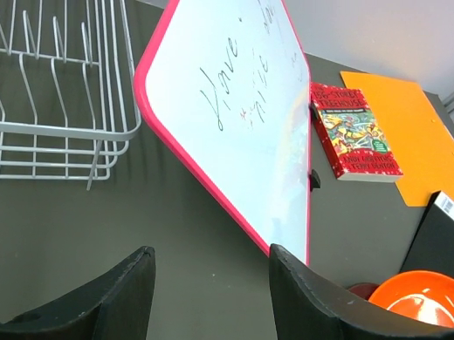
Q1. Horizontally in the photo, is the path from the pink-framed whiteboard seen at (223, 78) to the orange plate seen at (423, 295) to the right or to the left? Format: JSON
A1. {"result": "right"}

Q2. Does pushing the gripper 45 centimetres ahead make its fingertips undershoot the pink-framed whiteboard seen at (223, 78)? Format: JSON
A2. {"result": false}

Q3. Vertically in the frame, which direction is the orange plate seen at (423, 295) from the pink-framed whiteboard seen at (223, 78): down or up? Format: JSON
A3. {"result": "down"}

